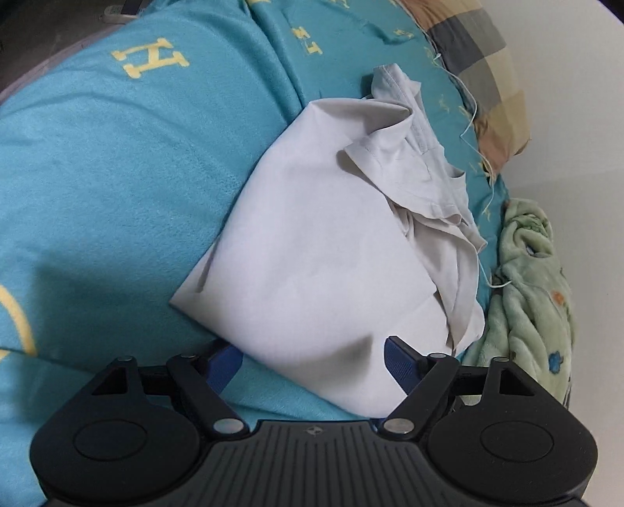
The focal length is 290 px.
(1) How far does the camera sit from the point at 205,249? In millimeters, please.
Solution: It's roughly 150 mm from the lens.
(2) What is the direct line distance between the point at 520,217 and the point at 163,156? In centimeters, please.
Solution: About 95.2 cm.
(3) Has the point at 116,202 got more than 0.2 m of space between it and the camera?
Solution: no
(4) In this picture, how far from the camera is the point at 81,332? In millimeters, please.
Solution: Maybe 101 mm.
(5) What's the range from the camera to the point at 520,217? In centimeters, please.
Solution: Approximately 73.9 cm.
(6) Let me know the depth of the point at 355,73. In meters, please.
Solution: Close to 0.280 m.
